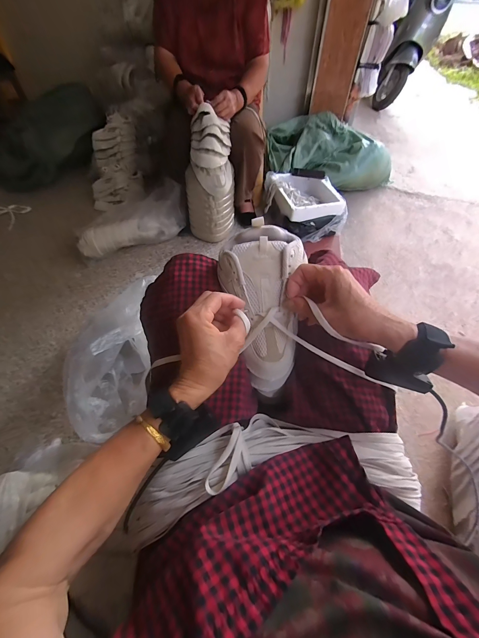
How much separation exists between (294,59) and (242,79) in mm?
758

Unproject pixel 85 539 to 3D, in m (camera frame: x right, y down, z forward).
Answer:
(-0.130, 0.187, 0.226)

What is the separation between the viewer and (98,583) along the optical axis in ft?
1.430

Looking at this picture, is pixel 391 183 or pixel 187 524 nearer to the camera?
pixel 187 524

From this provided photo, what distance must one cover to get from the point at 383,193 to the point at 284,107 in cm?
80.8

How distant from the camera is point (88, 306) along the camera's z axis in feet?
3.275

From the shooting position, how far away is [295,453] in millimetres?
296

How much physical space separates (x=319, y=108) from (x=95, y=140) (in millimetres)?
1294

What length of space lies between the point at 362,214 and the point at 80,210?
1488 millimetres

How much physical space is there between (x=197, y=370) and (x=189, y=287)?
0.138m

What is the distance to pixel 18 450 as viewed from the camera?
700mm

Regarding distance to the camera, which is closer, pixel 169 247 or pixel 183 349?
pixel 183 349

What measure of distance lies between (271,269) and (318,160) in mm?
1339

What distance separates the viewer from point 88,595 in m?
0.426

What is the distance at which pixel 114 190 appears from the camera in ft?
4.428

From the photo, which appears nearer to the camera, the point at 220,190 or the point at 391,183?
the point at 220,190

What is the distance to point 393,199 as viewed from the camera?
1.573 m

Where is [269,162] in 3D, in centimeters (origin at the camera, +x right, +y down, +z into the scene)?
(15.7, -82.3, 139.4)

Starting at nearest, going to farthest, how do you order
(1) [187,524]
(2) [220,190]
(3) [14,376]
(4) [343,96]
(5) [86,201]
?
(1) [187,524], (3) [14,376], (2) [220,190], (5) [86,201], (4) [343,96]

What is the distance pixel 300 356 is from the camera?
415 mm

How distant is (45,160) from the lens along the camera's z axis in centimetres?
142.2

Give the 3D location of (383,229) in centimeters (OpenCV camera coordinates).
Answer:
(75.3, -46.7, 138.6)

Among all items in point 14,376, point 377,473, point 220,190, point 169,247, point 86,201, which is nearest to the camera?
point 377,473
